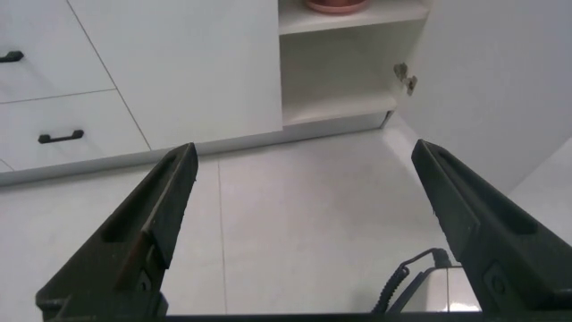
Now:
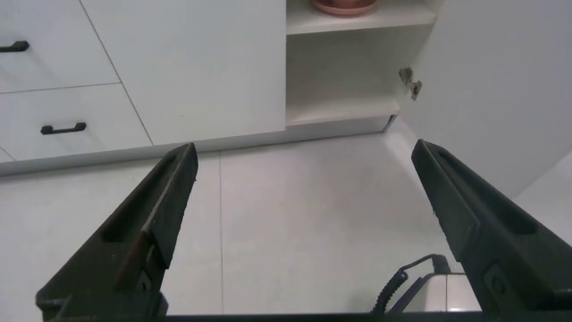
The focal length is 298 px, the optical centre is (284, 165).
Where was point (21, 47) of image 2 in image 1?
[15, 57]
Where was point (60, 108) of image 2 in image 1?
[56, 116]
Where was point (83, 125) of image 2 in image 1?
[80, 133]
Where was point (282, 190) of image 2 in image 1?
[282, 190]
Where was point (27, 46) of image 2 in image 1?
[21, 56]
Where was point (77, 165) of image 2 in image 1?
[76, 173]
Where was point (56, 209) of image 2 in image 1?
[57, 217]
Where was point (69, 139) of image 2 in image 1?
[67, 147]
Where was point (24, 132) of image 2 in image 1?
[23, 142]
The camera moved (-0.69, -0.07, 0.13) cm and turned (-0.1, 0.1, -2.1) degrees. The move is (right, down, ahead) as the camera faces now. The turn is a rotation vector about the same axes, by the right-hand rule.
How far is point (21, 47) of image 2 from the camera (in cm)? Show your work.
In image 1: (15, 57)
Lens distortion: small
Without the rotation = (15, 57) rotated by (0.1, -0.1, 2.1) degrees = (18, 46)
Disparity in x = 18 − 21 = -3 px, too small to triangulate
Depth ≈ 58.9 cm
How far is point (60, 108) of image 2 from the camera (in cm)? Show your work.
In image 1: (56, 116)
Lens distortion: small
Without the rotation = (56, 116) rotated by (0.1, -0.1, 2.1) degrees = (57, 107)
Disparity in x = 57 − 60 = -3 px, too small to triangulate
Depth ≈ 72.2 cm
